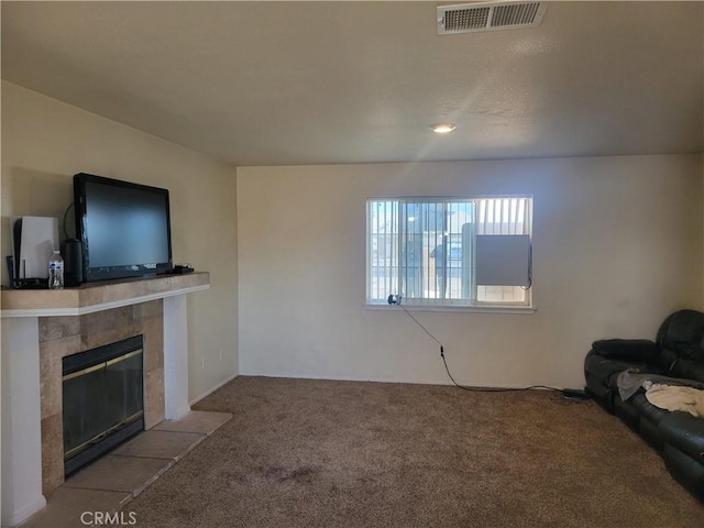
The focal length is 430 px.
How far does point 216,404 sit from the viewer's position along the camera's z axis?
3.99m

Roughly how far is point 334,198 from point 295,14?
10.2ft

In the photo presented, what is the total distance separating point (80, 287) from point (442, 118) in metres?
2.41

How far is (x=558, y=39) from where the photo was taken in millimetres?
1756

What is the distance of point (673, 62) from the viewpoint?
1.99 m

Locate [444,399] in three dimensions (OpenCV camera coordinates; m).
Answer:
(0.88, 1.29, 4.11)

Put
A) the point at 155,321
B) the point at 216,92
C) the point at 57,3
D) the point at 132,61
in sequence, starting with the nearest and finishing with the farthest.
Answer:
the point at 57,3
the point at 132,61
the point at 216,92
the point at 155,321

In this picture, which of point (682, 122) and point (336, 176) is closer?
point (682, 122)

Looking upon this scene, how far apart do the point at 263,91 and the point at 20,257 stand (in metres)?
1.54

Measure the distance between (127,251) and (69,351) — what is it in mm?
705

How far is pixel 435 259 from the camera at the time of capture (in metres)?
4.54

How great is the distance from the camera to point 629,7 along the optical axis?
1520mm

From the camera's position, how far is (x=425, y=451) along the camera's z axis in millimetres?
3076

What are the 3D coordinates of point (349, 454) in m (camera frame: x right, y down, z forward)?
(-0.02, 1.34, 3.03)

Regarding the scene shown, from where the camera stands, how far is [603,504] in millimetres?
2445

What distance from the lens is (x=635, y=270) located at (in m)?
4.20

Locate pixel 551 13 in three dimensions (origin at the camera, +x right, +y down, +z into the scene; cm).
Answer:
(72, -90, 156)

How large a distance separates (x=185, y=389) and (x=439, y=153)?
122 inches

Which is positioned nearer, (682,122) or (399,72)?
(399,72)

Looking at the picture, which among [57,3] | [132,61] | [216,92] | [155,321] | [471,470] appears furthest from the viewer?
[155,321]

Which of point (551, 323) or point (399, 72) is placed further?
point (551, 323)

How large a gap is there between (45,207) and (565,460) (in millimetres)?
3643

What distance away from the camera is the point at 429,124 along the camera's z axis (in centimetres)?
305
